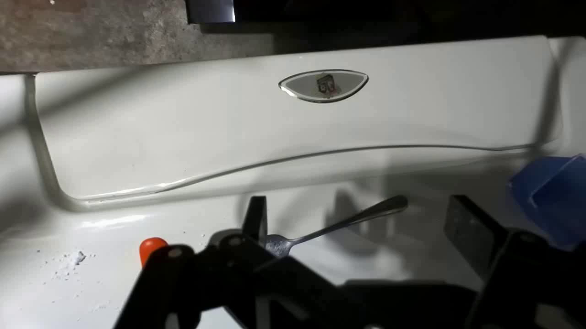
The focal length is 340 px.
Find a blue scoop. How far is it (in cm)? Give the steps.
Position in the image: (550, 197)
Edges: (547, 156), (547, 234)
Span in pixels = 234 - 156 = 78 px
Real span ≈ 8.1 cm
Depth = focal length × real span / span in pixels = 340 × 8.1 / 78 = 35.3 cm
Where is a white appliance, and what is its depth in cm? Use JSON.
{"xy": [192, 210], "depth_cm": 31.3}
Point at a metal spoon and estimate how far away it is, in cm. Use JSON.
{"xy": [339, 225], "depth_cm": 33.7}
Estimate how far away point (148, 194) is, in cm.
31.4
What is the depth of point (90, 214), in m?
0.302
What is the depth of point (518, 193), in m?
0.356
